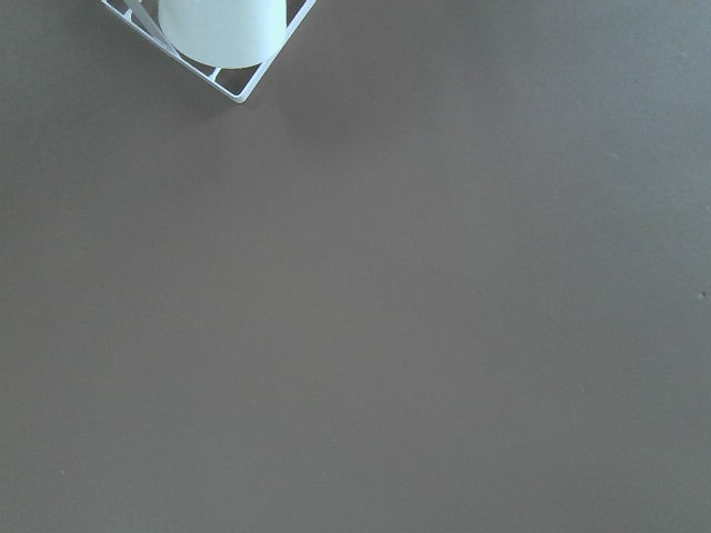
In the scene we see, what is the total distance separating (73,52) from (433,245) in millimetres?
318

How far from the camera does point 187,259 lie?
0.404 metres

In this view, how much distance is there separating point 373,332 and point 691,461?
285 millimetres

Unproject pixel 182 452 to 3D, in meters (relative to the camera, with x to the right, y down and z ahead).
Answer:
(-0.136, 0.144, 0.406)

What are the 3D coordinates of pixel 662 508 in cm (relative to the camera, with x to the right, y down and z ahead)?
(25.3, 19.7, 42.4)

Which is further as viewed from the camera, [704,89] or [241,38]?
[704,89]

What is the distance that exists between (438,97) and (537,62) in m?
0.085

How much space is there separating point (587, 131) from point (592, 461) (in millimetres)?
268

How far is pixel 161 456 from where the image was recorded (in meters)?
0.405

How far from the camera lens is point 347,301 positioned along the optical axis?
0.410m

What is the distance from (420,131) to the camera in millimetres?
411

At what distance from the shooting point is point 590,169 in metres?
0.418

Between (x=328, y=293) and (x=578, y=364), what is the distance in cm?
21.1

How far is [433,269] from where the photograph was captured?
41.3 centimetres

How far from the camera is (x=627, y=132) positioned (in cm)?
41.8

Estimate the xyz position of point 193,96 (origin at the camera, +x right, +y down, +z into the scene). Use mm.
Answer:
(-126, -135, 403)

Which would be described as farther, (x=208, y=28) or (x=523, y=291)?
(x=523, y=291)

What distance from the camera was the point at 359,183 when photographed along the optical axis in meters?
0.409

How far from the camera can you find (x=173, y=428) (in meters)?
0.405

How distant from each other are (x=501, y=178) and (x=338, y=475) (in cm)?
27.1

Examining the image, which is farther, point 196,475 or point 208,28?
point 196,475
